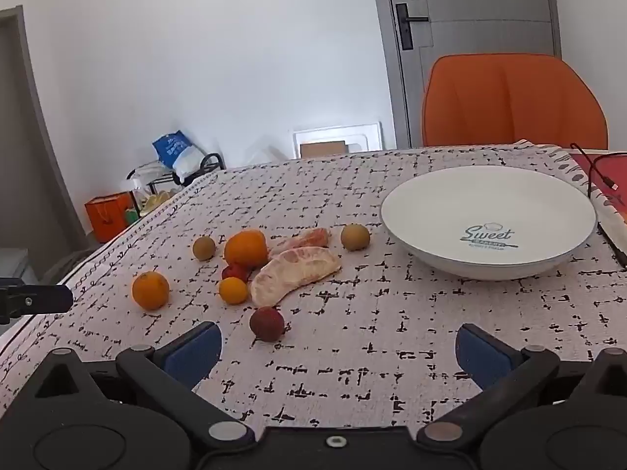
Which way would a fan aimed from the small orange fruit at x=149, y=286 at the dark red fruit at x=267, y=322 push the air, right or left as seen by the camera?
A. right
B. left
A
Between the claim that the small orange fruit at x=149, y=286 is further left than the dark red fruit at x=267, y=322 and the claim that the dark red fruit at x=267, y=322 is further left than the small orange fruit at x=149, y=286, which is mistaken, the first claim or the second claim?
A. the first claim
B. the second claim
B
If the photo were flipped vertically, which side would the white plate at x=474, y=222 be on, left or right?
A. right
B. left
A
